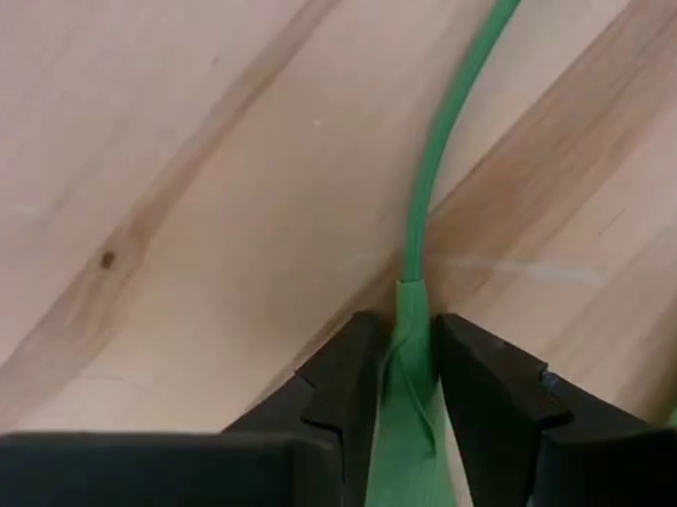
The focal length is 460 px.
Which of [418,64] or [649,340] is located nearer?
[418,64]

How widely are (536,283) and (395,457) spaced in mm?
49

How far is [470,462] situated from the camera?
82 mm

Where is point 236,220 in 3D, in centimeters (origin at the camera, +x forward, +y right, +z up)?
(8.5, -1.9, 0.6)

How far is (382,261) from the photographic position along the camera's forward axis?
0.290 feet

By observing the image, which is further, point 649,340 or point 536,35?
point 649,340

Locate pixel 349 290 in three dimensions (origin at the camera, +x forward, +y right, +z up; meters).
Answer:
(0.090, 0.002, -0.007)

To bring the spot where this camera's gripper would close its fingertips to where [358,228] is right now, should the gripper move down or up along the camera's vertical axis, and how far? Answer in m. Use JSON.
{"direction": "up", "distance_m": 0.025}

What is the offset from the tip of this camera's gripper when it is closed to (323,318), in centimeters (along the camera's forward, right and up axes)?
(-1.6, -1.8, 0.7)

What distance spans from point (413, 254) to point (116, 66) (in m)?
0.06

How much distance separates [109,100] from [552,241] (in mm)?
85

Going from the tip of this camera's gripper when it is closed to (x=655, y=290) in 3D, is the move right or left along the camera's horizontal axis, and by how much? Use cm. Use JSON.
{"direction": "right", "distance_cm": 5.3}

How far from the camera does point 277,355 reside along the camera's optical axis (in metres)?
0.10

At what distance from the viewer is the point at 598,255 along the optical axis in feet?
0.30

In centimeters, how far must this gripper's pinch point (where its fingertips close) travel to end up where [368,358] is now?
2.7

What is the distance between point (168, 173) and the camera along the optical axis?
82mm

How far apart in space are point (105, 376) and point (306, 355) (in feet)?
0.13

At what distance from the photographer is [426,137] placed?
81 millimetres

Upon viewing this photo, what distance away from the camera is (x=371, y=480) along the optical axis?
103 mm

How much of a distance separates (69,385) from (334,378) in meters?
0.06

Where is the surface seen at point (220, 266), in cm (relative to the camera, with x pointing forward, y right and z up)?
(8.8, -2.2, -0.3)

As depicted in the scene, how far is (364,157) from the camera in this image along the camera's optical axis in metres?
0.08

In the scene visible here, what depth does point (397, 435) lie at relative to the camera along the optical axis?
0.329ft

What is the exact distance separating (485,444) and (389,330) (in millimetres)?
29
